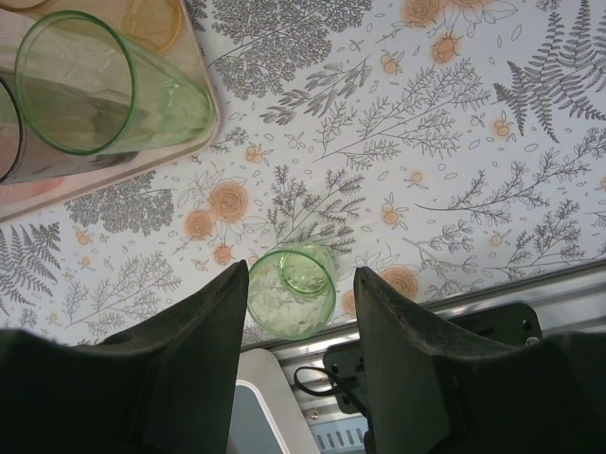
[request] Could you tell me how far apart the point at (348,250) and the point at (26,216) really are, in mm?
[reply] About 363 mm apart.
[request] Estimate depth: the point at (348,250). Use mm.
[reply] It's about 354 mm away.
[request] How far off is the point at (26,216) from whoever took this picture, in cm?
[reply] It's roughly 41.7 cm from the lens.
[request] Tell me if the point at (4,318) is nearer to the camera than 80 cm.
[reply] yes
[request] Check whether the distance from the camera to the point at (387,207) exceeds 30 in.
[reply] no
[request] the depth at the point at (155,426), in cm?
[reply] The point at (155,426) sits about 6.5 cm away.
